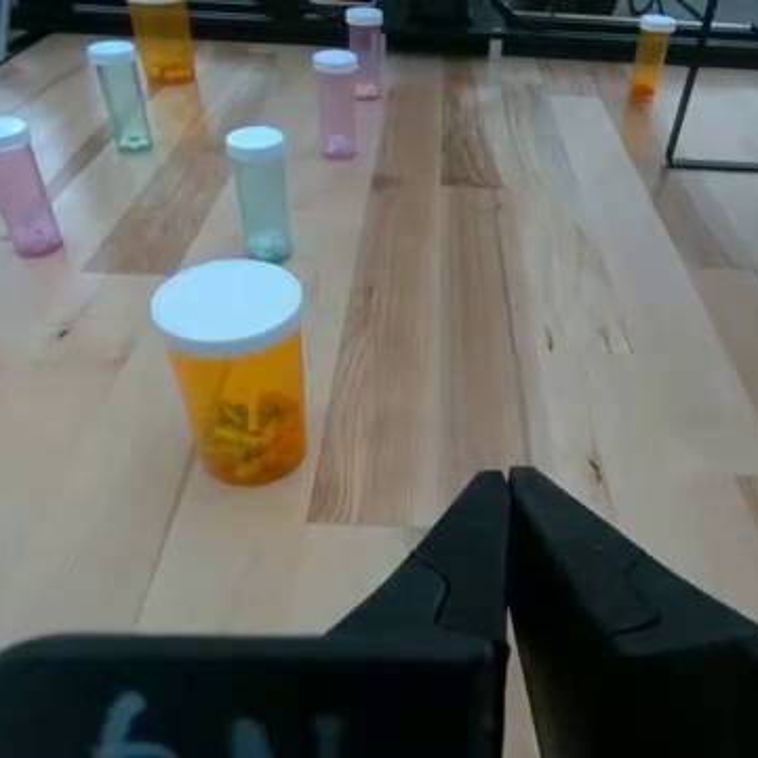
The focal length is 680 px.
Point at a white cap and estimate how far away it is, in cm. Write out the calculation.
Pixel: (230, 304)
Endpoints: (152, 308), (302, 308)
Span in pixels = 302 - 152 = 150 px
Actual span: about 4.4 cm
Distance = focal length * actual span / span in pixels = 680 * 4.4 / 150 = 19.9 cm
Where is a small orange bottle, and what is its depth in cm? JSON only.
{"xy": [651, 51], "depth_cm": 54.6}
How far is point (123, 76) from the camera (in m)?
0.411
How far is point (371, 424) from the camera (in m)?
0.265
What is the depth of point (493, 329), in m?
0.317
